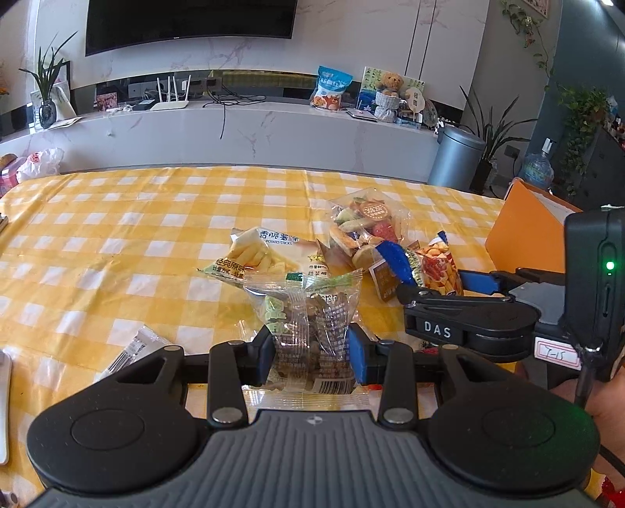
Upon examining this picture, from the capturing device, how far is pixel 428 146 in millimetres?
1475

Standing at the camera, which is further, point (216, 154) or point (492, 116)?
point (492, 116)

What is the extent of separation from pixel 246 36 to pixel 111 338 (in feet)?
4.989

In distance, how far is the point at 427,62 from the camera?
53.43 inches

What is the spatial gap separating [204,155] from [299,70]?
70.5cm

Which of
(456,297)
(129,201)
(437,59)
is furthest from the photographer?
(437,59)

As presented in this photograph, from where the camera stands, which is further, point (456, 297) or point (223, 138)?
point (223, 138)

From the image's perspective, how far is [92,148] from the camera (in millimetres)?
1190

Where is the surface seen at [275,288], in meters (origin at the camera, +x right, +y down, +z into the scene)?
(-0.019, 0.014, 0.145)

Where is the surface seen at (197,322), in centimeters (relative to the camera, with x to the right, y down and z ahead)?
(-9.6, 5.1, 22.3)

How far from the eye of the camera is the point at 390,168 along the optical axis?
1551mm

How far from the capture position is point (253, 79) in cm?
139.1

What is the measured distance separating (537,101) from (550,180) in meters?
0.642

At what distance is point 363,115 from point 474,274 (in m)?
1.434

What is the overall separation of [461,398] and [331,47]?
1719mm

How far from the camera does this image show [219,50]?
1.222 meters

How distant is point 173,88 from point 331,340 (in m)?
1.691

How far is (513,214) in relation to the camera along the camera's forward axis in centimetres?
32.2

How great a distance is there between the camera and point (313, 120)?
1.338 metres

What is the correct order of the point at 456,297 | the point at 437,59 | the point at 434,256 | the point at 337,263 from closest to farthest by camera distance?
the point at 456,297 < the point at 434,256 < the point at 337,263 < the point at 437,59

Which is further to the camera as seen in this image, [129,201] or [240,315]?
[129,201]

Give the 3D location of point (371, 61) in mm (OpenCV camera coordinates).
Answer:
(330, -1136, 1356)

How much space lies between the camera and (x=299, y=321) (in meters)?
0.136
